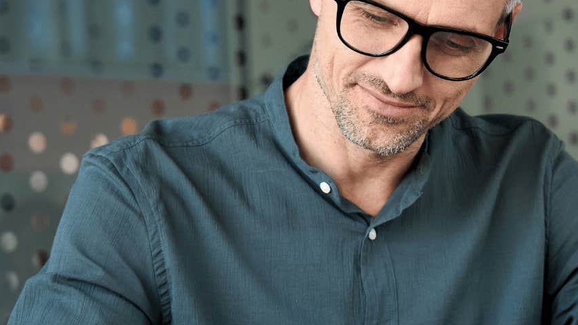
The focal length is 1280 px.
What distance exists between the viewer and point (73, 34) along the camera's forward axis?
2.57 m

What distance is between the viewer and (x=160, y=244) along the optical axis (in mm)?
1410

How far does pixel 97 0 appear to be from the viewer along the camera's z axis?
102 inches

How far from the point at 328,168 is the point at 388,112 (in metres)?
0.15

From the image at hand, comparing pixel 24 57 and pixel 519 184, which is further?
pixel 24 57

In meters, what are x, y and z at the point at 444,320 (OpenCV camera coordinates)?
(0.19, 0.19, 1.52)

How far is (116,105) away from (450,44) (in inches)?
51.0

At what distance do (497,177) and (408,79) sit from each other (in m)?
0.30

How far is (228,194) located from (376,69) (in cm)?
23

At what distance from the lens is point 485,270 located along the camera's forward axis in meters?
1.58

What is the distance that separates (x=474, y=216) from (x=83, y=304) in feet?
1.74

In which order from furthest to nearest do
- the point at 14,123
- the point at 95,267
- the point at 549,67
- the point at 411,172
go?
the point at 549,67 > the point at 14,123 > the point at 411,172 > the point at 95,267

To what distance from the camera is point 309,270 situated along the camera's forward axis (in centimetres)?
149

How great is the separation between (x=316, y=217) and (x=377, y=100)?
166 mm

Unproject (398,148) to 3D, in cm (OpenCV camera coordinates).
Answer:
(13, -2, 148)

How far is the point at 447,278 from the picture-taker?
60.2 inches

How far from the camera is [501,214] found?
1.62 m

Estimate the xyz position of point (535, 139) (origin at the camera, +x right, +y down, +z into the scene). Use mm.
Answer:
(334, -31, 1719)

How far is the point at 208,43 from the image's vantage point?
2.72 metres

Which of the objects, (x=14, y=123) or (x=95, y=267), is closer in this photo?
(x=95, y=267)

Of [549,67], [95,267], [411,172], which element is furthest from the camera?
[549,67]

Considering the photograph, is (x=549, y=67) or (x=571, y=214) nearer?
(x=571, y=214)

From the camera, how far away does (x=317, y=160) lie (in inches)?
61.6
